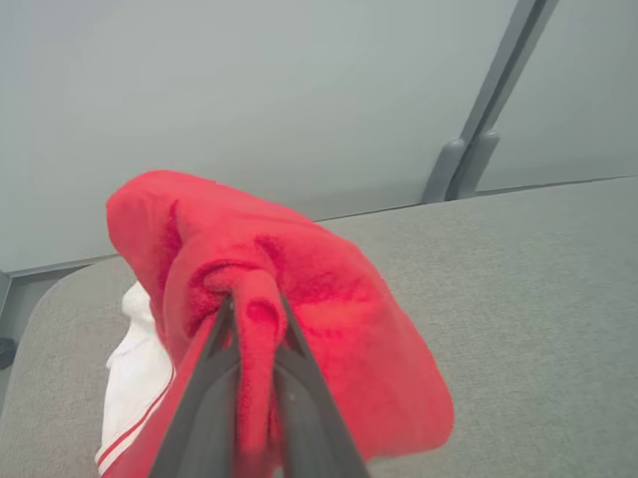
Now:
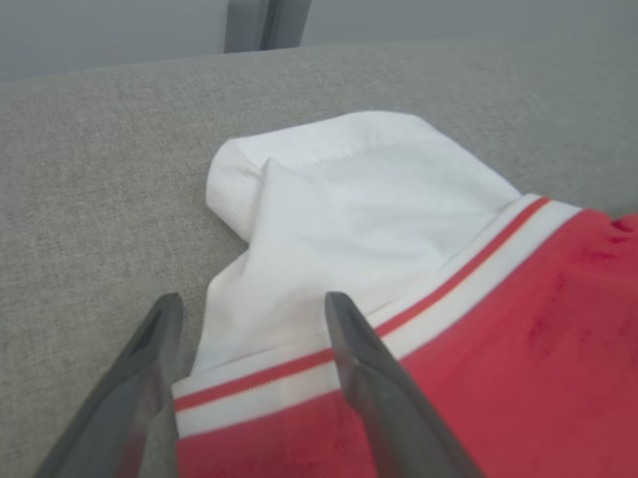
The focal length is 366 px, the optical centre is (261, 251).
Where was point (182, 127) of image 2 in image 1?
[472, 239]
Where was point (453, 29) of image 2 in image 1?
[613, 148]
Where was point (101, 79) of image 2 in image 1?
[426, 215]
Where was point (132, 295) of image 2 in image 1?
[475, 306]
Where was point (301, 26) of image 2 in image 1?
[486, 157]
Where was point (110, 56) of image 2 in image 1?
[358, 182]
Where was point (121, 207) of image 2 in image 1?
[459, 273]
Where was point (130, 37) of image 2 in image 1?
[374, 171]
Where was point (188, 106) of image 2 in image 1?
[471, 229]
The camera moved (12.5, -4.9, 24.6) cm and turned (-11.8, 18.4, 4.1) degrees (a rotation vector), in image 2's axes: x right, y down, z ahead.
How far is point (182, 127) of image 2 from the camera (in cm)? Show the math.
In image 1: (472, 239)
Lens distortion: small
With the camera's turn undone = (472, 239) rotated by (11.8, -18.4, -4.1) degrees = (336, 157)
Parallax in x = 336 - 182 = 154 px
Pixels from centre = 336 - 261 = 75 px
Depth = (focal length × move right - pixels from centre × move ahead) / parallax = (366 × 12.5 - 75 × 24.6) / 154 = (4575 - 1845) / 154 = 2730 / 154 = 17.7 cm
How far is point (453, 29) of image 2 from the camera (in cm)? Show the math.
In image 1: (613, 148)
Lens distortion: too large to triangulate
Depth ≈ 58.0 cm
